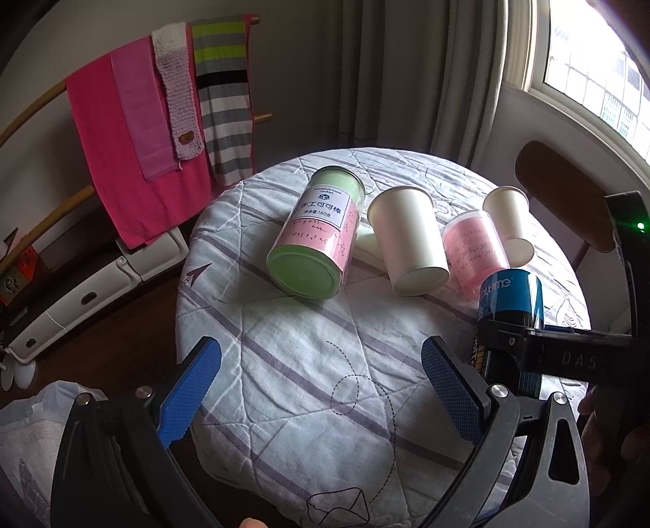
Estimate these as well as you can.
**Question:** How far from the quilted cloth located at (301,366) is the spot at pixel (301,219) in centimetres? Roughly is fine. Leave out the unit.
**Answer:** 11

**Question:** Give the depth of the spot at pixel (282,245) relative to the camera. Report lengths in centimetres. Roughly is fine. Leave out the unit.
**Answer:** 18

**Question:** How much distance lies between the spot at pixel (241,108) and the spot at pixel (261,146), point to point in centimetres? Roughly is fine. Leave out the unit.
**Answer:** 37

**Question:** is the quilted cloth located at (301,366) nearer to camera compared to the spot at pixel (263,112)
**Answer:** yes

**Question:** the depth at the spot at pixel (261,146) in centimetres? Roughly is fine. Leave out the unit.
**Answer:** 116

